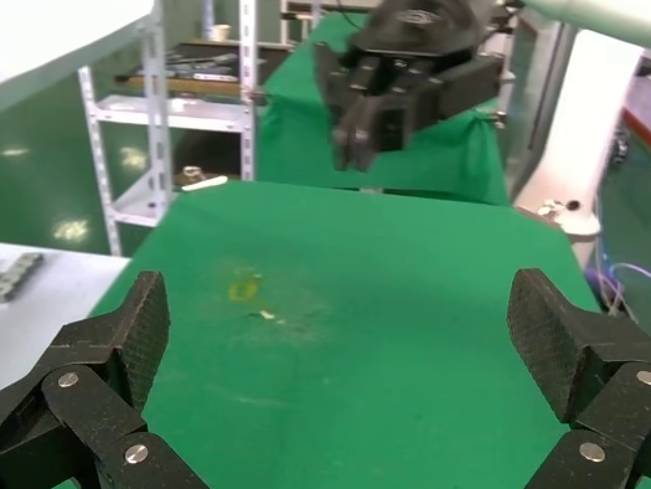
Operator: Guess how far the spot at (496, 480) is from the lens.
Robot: About 18.1 in
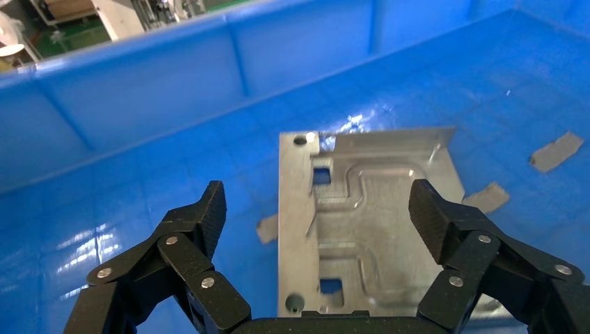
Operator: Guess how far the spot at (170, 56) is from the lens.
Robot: About 9.9 in
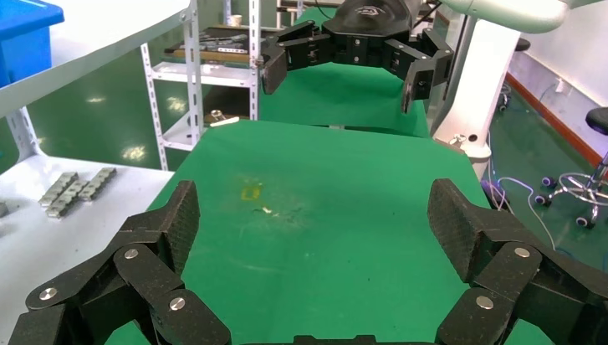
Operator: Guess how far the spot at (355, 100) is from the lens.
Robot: About 55.0 in
